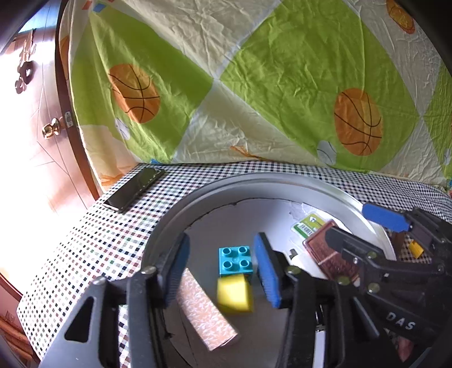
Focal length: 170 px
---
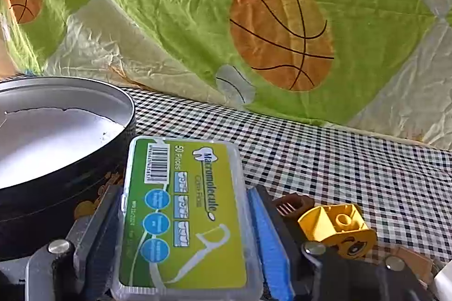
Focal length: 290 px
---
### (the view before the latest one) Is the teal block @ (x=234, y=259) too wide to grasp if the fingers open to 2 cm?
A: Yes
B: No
A: Yes

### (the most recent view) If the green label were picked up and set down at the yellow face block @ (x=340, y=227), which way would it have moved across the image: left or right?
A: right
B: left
A: right

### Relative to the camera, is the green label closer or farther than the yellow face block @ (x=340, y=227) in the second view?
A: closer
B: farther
A: closer

